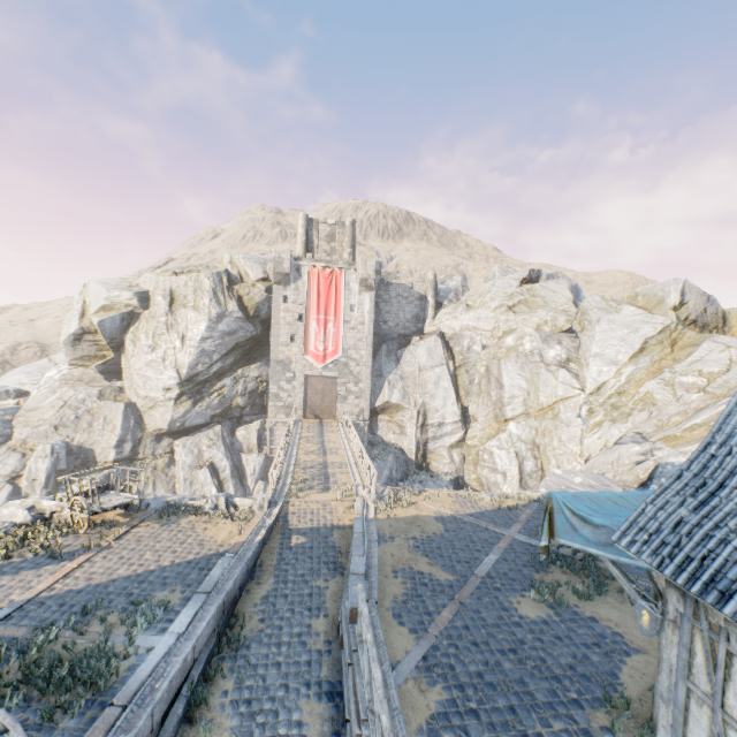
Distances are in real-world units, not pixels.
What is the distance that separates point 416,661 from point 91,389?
35731mm

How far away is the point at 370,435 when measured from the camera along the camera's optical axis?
3434cm

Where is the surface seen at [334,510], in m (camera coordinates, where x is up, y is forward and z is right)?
(-5.71, 14.80, -1.36)

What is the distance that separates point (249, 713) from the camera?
767 cm

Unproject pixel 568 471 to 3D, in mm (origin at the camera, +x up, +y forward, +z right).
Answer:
(-5122, 18312, 9929)

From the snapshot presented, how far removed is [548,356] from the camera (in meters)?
28.2

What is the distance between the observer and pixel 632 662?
779 cm

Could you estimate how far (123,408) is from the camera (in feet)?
103

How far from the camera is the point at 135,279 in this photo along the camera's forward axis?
119ft

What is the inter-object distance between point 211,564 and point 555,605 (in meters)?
9.42

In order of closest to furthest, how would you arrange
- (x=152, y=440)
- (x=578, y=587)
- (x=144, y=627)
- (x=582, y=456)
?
(x=144, y=627)
(x=578, y=587)
(x=582, y=456)
(x=152, y=440)

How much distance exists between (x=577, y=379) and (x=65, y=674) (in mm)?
28352

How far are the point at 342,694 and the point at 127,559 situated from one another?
7100 mm

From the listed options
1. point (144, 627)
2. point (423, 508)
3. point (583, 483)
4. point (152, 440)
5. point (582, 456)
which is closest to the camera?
point (144, 627)

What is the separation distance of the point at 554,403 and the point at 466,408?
762 centimetres

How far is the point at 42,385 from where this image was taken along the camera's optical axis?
33094 mm

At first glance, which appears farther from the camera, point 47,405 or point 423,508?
point 47,405

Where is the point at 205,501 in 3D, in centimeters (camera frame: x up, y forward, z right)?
(-515, 1428, -631)

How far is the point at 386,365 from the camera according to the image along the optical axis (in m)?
35.6

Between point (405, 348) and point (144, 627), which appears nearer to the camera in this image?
point (144, 627)

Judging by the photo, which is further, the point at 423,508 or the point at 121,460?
the point at 121,460

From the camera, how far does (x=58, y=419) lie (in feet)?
98.8

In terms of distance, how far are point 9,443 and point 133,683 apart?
3186 centimetres
